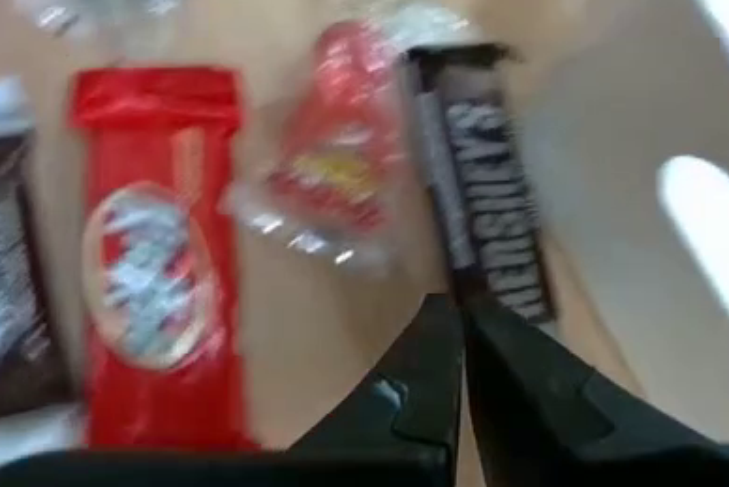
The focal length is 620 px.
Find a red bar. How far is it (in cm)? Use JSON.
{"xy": [156, 264], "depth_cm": 12.6}
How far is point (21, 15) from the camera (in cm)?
14.0
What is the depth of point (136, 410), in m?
0.120
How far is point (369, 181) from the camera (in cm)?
15.1
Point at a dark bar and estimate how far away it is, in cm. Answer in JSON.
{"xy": [480, 187], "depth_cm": 14.8}
